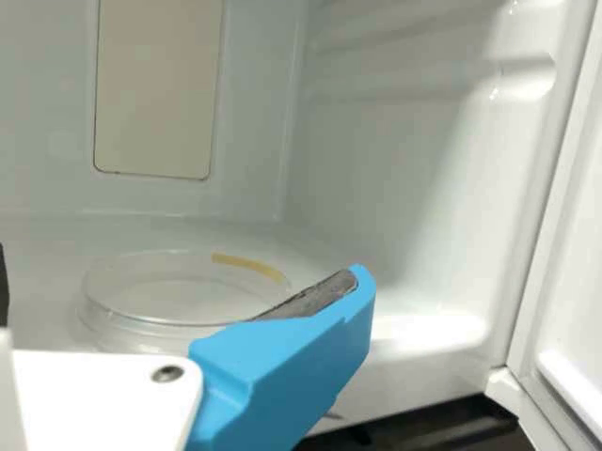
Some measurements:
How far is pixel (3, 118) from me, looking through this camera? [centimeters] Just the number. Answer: 31.8
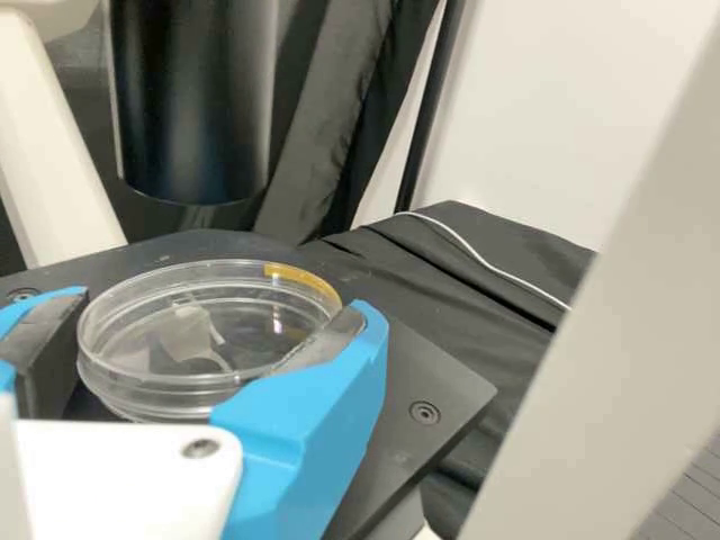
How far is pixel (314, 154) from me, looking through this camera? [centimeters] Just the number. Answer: 102.1
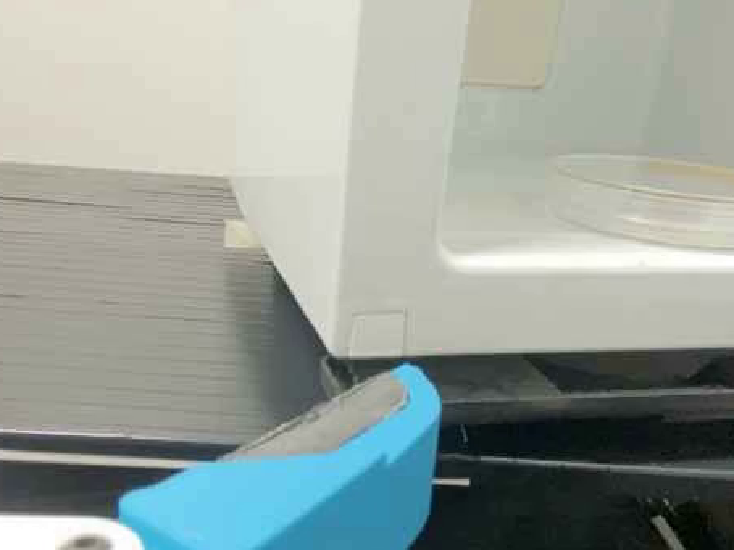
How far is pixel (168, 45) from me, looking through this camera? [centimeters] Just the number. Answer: 92.7
